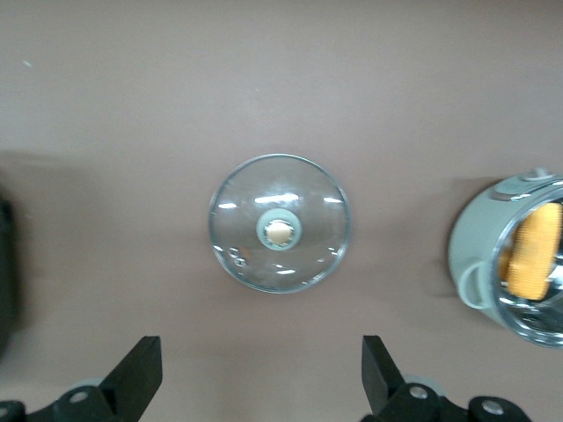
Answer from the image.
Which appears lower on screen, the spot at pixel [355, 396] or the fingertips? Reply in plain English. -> The spot at pixel [355, 396] is lower in the photo.
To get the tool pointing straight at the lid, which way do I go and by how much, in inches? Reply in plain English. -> The end effector points straight at the lid after shifting 0.1 inches to the right and 0.6 inches up.
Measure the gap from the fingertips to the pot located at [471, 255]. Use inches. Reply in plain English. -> Distance from the fingertips to the pot: 17.6 inches.
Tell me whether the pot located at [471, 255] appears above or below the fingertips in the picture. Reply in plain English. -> The pot located at [471, 255] appears above the fingertips in the picture.
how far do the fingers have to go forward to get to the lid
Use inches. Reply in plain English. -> The approach depth from the fingertips to the lid is about 15.4 inches.
